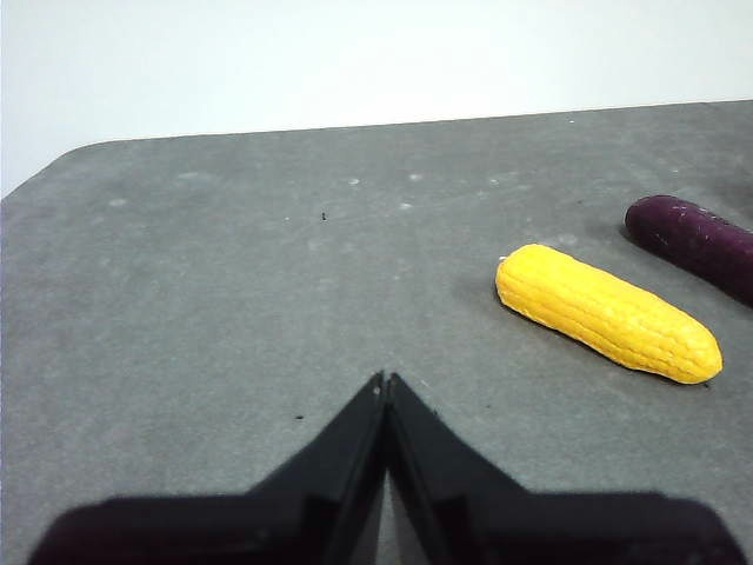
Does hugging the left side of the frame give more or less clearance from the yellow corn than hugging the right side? More.
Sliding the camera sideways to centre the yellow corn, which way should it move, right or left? Right.
